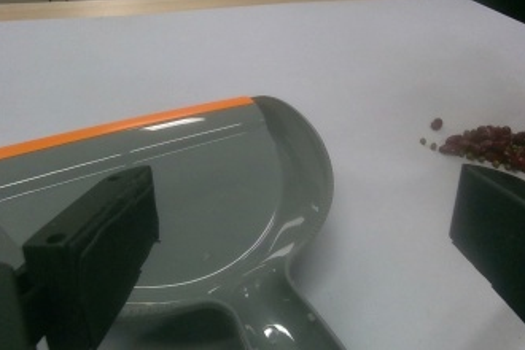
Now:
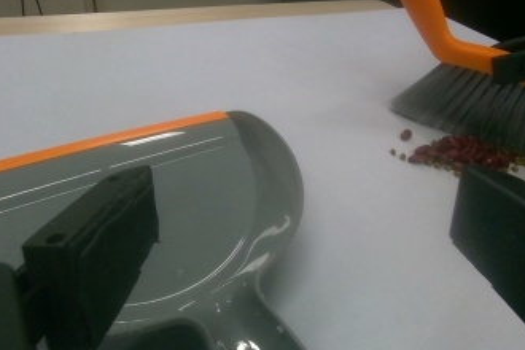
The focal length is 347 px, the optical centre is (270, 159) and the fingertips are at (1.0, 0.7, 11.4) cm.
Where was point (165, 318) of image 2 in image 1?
[193, 301]
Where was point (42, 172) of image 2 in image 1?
[65, 155]
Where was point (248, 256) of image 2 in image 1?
[276, 244]
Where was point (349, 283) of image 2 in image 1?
[379, 274]
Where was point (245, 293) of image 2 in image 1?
[275, 279]
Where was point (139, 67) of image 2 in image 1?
[162, 52]
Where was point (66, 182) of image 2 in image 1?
[89, 164]
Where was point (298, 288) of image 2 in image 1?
[327, 277]
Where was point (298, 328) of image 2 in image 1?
[328, 316]
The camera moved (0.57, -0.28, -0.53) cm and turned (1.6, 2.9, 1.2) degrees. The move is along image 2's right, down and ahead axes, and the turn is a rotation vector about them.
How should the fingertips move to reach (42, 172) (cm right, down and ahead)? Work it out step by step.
In image 1: (65, 155)
Lens distortion: small
Corrected for the turn = (65, 155) rotated by (-1.6, -2.9, -1.2) degrees = (41, 169)
Shift in y = 169 - 172 = -3 px, too small to triangulate
Estimated depth ~ 19.7 cm
Right of the camera ~ -13.1 cm
Down from the camera ~ 0.8 cm
Offset = (right, down, depth) - fingertips = (-13.1, 0.8, 19.7) - (1.0, 0.7, 11.4) = (-14.1, 0.1, 8.3) cm
Between the fingers? no
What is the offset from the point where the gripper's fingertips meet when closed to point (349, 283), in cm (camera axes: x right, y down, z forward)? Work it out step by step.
In image 1: (379, 274)
Lens distortion: small
Corrected for the turn = (379, 274) rotated by (-1.6, -2.9, -1.2) degrees = (363, 281)
Shift in x = 363 - 349 = 14 px
Pixels from centre = 363 - 270 = 93 px
Depth = (focal length * move right - pixels from centre * move ahead) / shift = (347 * 0.57 - 93 * (-0.53)) / 14 = (197.79 - (-49.29)) / 14 = 247.08 / 14 = 17.6 cm
Right of the camera = (x - centre x) * depth / focal length = (349 - 270) * 17.6 / 347 = 4.0 cm
Down from the camera = (y - centre y) * depth / focal length = (283 - 159) * 17.6 / 347 = 6.3 cm
Offset = (right, down, depth) - fingertips = (4.0, 6.3, 17.6) - (1.0, 0.7, 11.4) = (3.0, 5.6, 6.2) cm
Between the fingers? no
